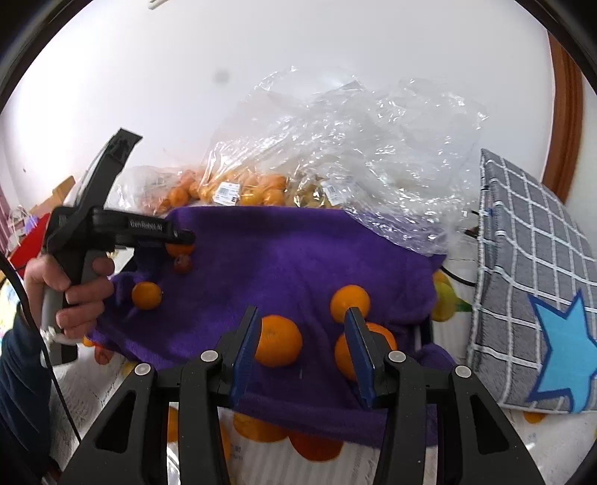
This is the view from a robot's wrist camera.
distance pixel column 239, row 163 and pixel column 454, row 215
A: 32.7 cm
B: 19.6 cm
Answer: A: 32.7 cm
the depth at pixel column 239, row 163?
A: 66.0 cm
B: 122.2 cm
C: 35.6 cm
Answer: C: 35.6 cm
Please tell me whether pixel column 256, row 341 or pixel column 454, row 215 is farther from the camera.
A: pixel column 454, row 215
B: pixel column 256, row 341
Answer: A: pixel column 454, row 215
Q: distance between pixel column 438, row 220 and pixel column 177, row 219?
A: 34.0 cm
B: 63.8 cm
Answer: A: 34.0 cm
